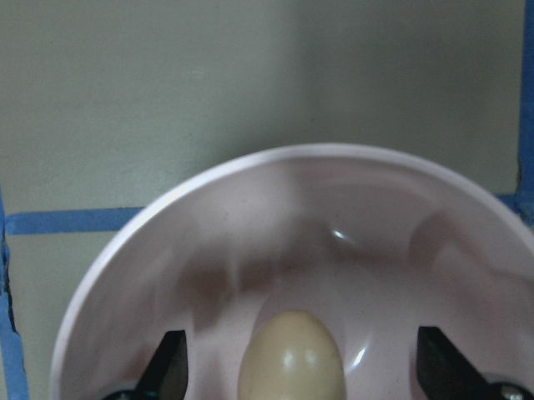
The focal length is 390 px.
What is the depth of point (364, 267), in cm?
16.8
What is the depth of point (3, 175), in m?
0.164
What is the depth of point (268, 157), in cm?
12.3
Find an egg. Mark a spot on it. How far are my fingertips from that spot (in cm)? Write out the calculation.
Where the fingertips would meet: pixel (299, 339), depth ≈ 16.0 cm
Egg: pixel (292, 358), depth ≈ 14.6 cm
Ahead = object depth - fingertip depth = 14.6 - 16.0 = -1.4 cm
Right of the fingertips ≈ -0.4 cm
Down from the fingertips ≈ 0.2 cm
Total distance = √(ahead² + right² + down²) = √((-1.4)² + (-0.4)² + 0.2²) = 1.5 cm
